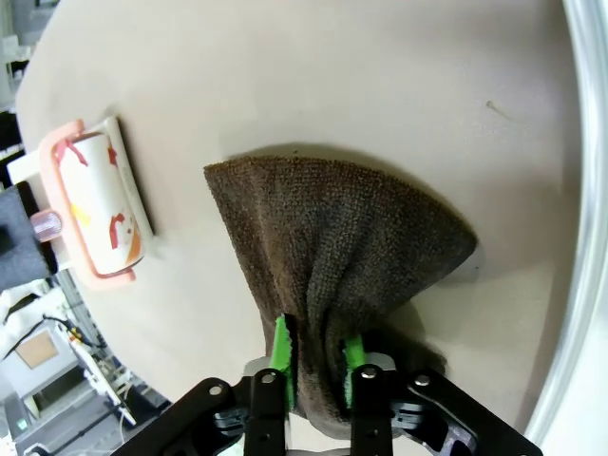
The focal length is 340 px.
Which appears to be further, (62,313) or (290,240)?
(62,313)

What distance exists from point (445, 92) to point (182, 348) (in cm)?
35.3

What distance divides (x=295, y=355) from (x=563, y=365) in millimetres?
102

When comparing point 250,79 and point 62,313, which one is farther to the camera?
point 62,313

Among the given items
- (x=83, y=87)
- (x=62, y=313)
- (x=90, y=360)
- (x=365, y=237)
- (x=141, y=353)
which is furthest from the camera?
(x=90, y=360)

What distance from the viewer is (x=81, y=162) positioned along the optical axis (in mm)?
215

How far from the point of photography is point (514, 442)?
0.221 feet

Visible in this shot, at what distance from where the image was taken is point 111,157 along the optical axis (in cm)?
23.4

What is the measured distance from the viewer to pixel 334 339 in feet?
0.453

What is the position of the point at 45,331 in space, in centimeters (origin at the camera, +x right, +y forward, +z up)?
(-195.1, 202.8, -73.1)

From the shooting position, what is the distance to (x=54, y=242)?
0.785ft

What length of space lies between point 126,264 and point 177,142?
0.353 ft

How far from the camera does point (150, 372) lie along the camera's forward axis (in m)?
0.511

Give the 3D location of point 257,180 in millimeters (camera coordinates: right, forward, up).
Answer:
(-21, 159, 25)

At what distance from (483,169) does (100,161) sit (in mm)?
244

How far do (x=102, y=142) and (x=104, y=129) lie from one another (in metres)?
0.016

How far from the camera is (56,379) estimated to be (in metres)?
4.020

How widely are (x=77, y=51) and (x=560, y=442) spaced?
1.542ft

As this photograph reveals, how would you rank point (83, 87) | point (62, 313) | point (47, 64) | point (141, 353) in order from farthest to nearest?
point (62, 313) > point (141, 353) > point (47, 64) > point (83, 87)

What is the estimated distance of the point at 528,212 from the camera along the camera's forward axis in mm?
108

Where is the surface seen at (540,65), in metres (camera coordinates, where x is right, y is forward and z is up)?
(0.077, 0.085, 0.055)

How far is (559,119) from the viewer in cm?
8.8

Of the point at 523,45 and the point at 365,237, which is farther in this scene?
the point at 365,237
